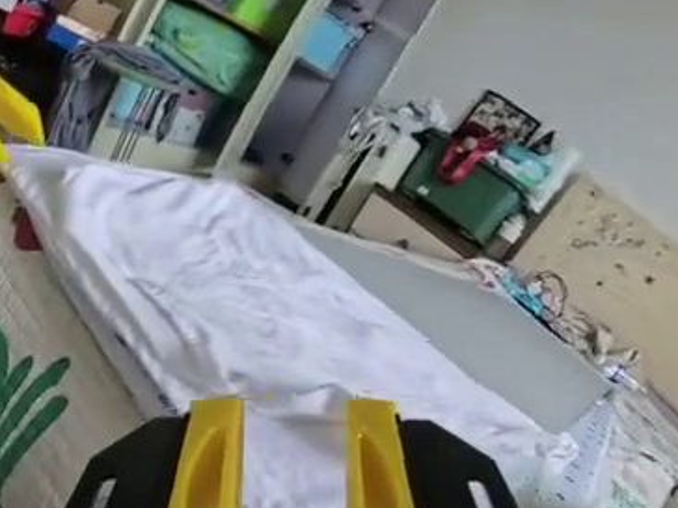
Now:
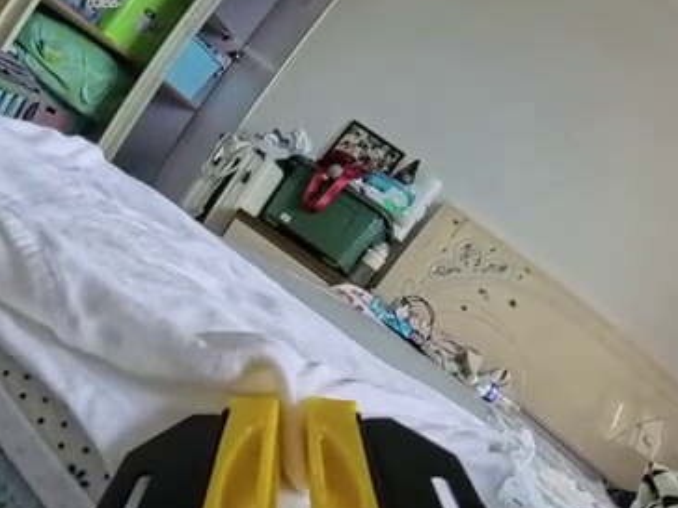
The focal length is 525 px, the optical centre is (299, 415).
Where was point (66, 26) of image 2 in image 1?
[198, 12]
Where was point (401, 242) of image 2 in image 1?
[537, 214]
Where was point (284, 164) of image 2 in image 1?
[419, 137]
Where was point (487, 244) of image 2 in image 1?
[624, 218]
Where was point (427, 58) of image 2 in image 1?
[559, 25]
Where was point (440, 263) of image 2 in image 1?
[576, 236]
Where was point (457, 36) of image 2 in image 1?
[588, 1]
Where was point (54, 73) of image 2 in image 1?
[192, 58]
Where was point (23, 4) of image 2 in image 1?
out of view
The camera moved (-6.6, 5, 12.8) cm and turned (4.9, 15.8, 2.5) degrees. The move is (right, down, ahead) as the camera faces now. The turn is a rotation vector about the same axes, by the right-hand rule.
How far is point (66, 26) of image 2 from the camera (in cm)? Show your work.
Match in image 1: (198, 12)
Lens distortion: too large to triangulate
Estimated depth ≈ 184.3 cm
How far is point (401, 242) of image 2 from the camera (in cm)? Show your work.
Match in image 1: (537, 214)
Lens distortion: too large to triangulate
Estimated depth ≈ 258.5 cm
